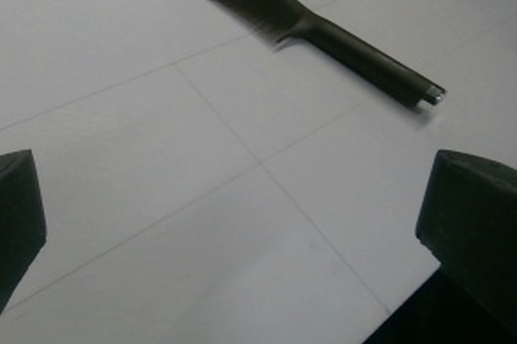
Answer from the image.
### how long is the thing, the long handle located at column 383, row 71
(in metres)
Maybe 0.108 meters.

